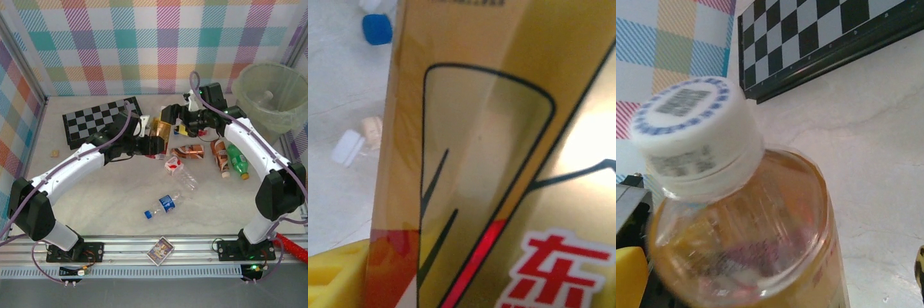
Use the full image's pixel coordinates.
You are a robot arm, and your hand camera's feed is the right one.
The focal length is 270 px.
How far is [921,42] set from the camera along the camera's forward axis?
11.63 inches

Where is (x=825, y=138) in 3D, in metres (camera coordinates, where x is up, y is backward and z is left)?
(0.024, -0.407, -0.084)

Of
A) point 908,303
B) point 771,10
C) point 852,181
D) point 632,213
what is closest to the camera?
point 632,213

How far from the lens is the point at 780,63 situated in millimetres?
435

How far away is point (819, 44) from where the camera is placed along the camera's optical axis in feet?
1.20

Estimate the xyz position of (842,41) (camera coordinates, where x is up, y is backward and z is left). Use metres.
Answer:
(0.141, -0.336, -0.090)

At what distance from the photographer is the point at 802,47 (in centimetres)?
39.6

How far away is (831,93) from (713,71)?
427 mm

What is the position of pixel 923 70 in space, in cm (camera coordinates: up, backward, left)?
(9.2, -29.3, -16.9)

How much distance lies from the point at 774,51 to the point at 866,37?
0.18m

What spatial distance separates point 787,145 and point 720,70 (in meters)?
0.37

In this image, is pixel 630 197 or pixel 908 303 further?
pixel 908 303

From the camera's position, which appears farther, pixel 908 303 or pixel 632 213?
pixel 908 303

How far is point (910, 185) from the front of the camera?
11.79 inches

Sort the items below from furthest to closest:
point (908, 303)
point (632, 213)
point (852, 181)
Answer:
1. point (852, 181)
2. point (908, 303)
3. point (632, 213)

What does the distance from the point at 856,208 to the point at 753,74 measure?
0.30 metres

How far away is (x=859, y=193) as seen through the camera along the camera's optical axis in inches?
13.94

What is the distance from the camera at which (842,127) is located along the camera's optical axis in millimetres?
382

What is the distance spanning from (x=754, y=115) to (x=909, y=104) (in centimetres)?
33.4

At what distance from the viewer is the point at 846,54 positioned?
0.35m

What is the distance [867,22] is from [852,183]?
0.652 feet

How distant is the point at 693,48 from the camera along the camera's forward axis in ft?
2.25

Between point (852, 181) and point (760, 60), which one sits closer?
point (852, 181)
